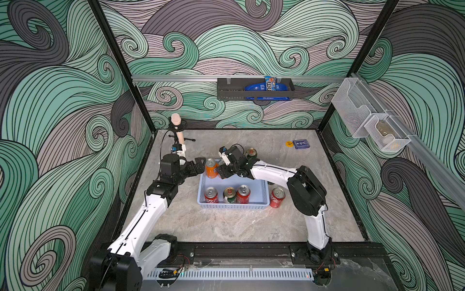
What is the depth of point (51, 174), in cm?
55.8
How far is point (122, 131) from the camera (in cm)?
92.7
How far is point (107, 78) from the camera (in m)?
0.821
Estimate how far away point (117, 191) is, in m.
0.887
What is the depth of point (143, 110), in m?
1.121
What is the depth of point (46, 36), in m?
0.546
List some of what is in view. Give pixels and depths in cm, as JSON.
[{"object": "red cola can", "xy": [211, 193], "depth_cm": 80.9}, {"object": "blue playing card box", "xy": [303, 143], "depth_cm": 113.3}, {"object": "blue snack packet", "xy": [270, 83], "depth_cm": 91.9}]
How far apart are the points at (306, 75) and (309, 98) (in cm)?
17.4
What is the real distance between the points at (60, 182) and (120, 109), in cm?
44.7
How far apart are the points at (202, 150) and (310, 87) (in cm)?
75.1
